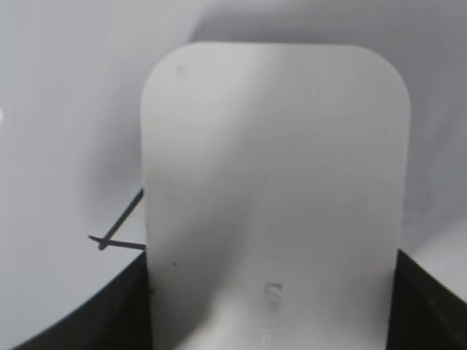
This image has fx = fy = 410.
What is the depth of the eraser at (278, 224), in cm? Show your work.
Real span ≈ 5.7 cm
Opposite edges: (147, 224), (400, 224)
Apparent span = 400 − 147 = 253 px
Depth = focal length × real span ÷ apparent span = 410 × 5.7 ÷ 253 = 9.2 cm
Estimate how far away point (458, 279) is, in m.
0.14
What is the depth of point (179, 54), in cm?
8.7
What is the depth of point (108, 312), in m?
0.08
